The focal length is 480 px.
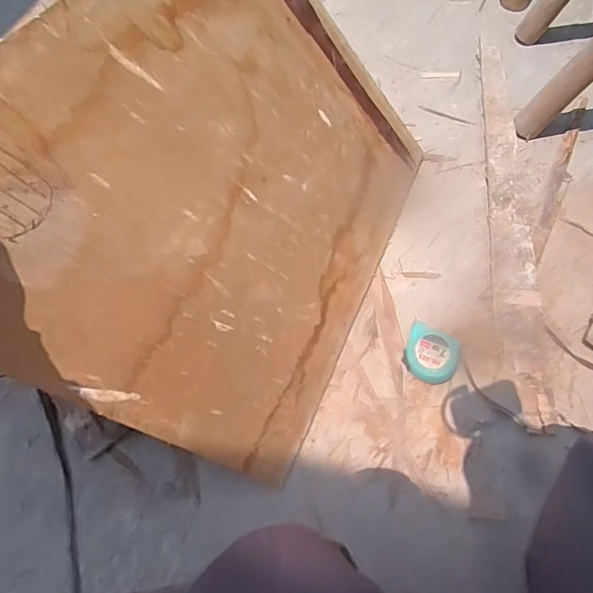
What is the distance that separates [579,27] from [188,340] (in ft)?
3.982

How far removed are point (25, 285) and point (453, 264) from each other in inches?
22.98

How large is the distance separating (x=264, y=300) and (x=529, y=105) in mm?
640

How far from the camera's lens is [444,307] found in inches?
29.50

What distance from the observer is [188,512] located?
27.77 inches

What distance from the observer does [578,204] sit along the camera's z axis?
781mm

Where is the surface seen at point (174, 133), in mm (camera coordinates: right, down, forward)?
(-131, -180, 529)

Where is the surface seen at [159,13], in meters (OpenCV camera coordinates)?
(-0.147, -0.306, 0.500)

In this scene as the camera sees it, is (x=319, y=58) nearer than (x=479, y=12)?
Yes

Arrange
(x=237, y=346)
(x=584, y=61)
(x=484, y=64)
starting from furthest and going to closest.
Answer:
(x=484, y=64)
(x=584, y=61)
(x=237, y=346)

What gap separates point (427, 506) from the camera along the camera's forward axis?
2.178 ft

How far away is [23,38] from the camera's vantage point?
42.6 centimetres

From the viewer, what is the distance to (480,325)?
723 millimetres

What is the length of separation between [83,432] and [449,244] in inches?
23.42

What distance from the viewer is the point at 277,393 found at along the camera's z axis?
0.671m

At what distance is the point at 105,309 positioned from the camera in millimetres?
510

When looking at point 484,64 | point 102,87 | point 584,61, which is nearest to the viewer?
point 102,87

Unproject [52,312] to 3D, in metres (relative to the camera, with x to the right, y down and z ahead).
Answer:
(-0.210, 0.007, 0.480)

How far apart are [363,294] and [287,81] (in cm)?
34.6

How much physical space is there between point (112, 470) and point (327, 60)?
62.7 cm

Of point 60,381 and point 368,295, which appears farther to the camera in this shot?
point 368,295

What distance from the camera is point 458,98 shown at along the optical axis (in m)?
0.918
